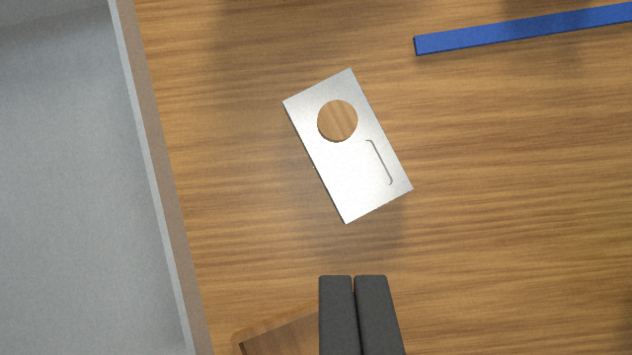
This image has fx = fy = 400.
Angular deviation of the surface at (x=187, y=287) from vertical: 0 deg
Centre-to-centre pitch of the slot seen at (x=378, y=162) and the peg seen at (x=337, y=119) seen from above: 0.035 metres
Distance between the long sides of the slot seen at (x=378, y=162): 0.006 metres
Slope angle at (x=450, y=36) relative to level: 0 deg
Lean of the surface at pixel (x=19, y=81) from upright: 90 deg
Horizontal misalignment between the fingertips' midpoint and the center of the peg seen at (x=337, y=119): 0.072 metres
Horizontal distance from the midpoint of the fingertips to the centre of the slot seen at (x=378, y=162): 0.056 metres
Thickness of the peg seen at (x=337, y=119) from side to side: 0.024 metres
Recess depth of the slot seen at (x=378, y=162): 0.007 metres
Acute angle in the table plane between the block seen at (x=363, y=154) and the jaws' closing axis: 63 deg
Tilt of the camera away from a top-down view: 2 deg
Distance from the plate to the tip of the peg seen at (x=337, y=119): 0.013 metres
